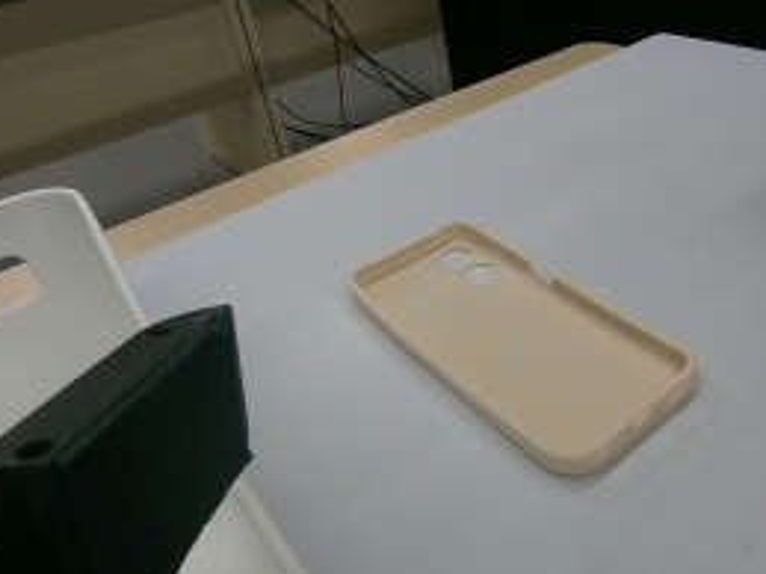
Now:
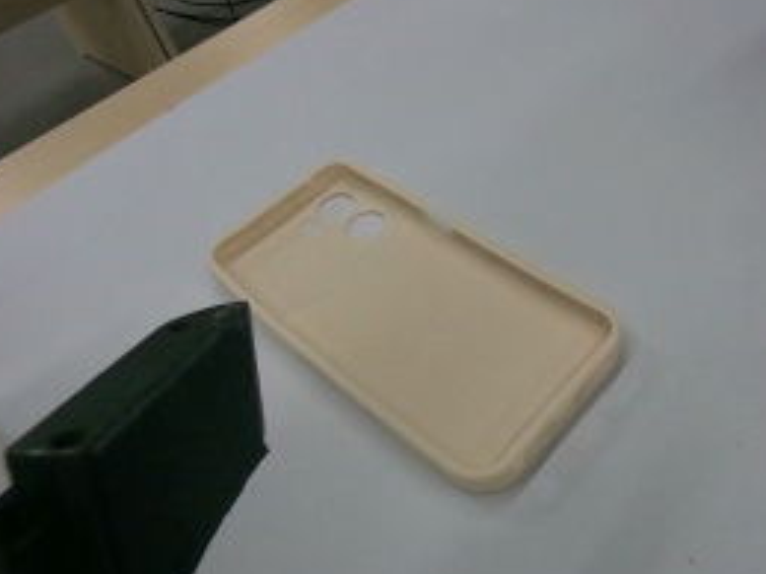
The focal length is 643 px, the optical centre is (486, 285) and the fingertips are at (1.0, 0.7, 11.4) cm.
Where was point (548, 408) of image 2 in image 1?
[628, 416]
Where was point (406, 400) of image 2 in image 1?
[506, 401]
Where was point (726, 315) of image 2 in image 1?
out of view
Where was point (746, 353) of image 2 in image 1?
out of view
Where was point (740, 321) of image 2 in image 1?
out of view
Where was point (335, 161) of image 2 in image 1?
[458, 221]
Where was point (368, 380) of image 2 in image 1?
[474, 383]
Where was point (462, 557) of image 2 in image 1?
[547, 523]
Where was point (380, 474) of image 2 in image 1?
[479, 453]
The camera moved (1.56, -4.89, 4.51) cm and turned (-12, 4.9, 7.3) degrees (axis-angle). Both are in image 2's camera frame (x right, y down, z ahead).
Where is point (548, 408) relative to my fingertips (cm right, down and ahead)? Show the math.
Same point in image 1: (628, 416)
Lens distortion: small
With the camera's turn undone = (628, 416) rotated by (12, -4.9, -7.3) degrees = (576, 264)
Shift in y = 264 - 408 = -144 px
Pixels from centre = 264 - 285 = -21 px
Depth = (focal length × move down - pixels from centre × move ahead) / shift = (643 × (-4.89) - (-21) × 4.51) / (-144) = (-3144.27 - (-94.71)) / (-144) = -3049.56 / (-144) = 21.2 cm
Right of the camera = (x - centre x) × depth / focal length = (548 - 486) × 21.2 / 643 = 2.0 cm
Down from the camera = (y - centre y) × depth / focal length = (408 - 285) × 21.2 / 643 = 4.1 cm
Offset = (right, down, depth) - fingertips = (2.0, 4.1, 21.2) - (1.0, 0.7, 11.4) = (1.0, 3.4, 9.8) cm
Would the fingertips close on that exact spot? no
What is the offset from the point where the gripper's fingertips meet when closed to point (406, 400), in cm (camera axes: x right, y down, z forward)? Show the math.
Same point in image 1: (506, 401)
Lens distortion: small
With the camera's turn undone = (506, 401) rotated by (12, -4.9, -7.3) degrees = (457, 265)
Shift in y = 265 - 400 = -135 px
Pixels from centre = 265 - 285 = -20 px
Depth = (focal length × move down - pixels from centre × move ahead) / shift = (643 × (-4.89) - (-20) × 4.51) / (-135) = (-3144.27 - (-90.2)) / (-135) = -3054.07 / (-135) = 22.6 cm
Right of the camera = (x - centre x) × depth / focal length = (406 - 486) × 22.6 / 643 = -2.8 cm
Down from the camera = (y - centre y) × depth / focal length = (400 - 285) × 22.6 / 643 = 4.0 cm
Offset = (right, down, depth) - fingertips = (-2.8, 4.0, 22.6) - (1.0, 0.7, 11.4) = (-3.8, 3.3, 11.2) cm
Would the fingertips close on that exact spot? no
